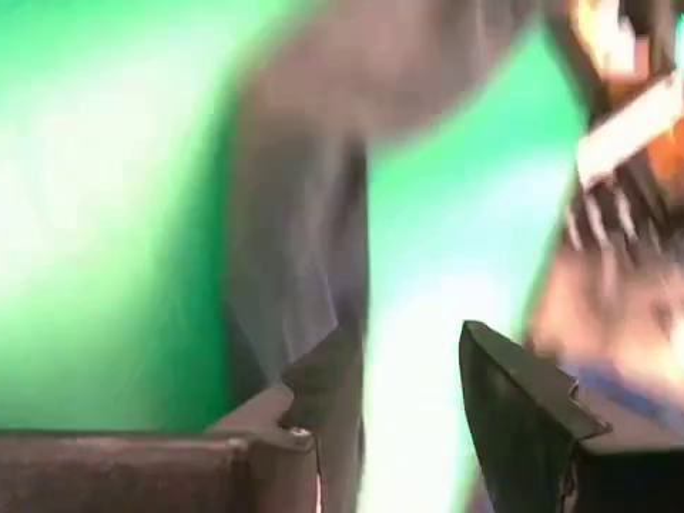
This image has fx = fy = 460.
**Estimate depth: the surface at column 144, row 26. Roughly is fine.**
27 centimetres

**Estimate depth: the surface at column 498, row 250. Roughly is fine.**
44 centimetres

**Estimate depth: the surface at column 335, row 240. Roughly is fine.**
32 centimetres

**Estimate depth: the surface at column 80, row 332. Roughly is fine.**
22 centimetres

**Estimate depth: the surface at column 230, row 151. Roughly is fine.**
29 centimetres

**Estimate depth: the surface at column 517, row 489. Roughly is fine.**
7 centimetres

